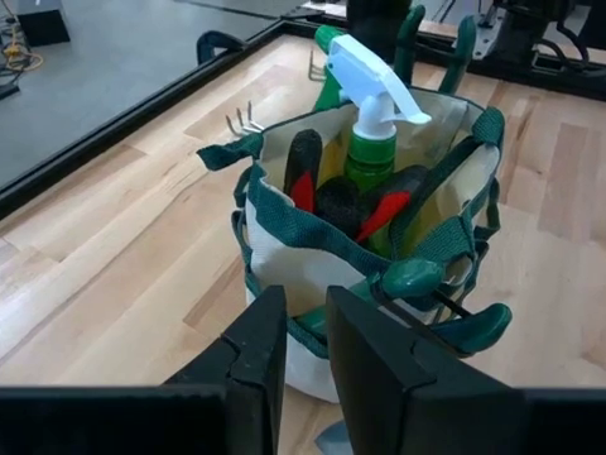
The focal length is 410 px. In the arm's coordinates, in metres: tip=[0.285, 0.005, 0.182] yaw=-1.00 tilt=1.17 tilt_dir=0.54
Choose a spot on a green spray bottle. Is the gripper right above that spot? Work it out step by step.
Green spray bottle: at (369, 133)
Going straight down, the gripper lands: below the picture
Error right in the picture: about 0.046 m
Error up in the picture: about 0.133 m
Picture right, in the arm's axes = (cos(yaw), sin(yaw)) = (cos(-1.00), sin(-1.00)) = (0.540, -0.841)
Picture up, in the arm's axes = (-sin(yaw), cos(yaw)) = (0.841, 0.540)
Move = error right * picture right + error up * picture up = 0.046 * (0.540, -0.841) + 0.133 * (0.841, 0.540) = (0.137, 0.033) m
New position = tip + move = (0.285, 0.005) + (0.137, 0.033) = (0.422, 0.038) m
Length of the move = sqrt(0.137^2 + 0.033^2) = 0.141 m
Lined up (within 0.02 m)? 0.141 >= 0.02, so no
